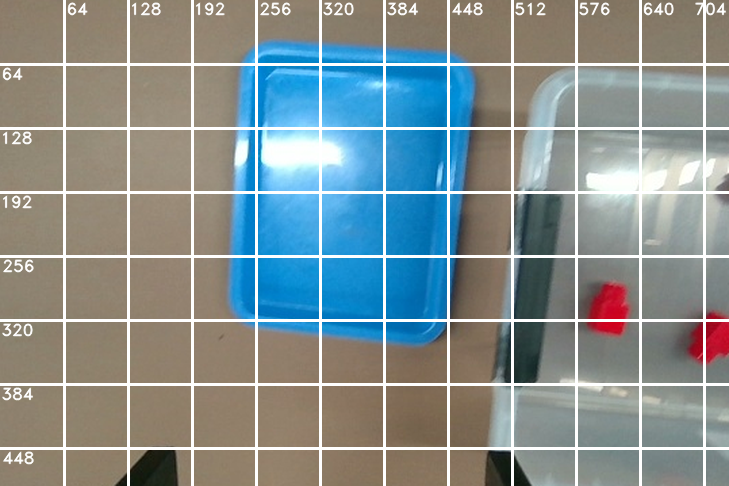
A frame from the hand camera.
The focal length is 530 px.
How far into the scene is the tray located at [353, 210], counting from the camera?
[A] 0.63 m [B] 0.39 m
[A]

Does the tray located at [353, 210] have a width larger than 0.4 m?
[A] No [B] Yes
[A]

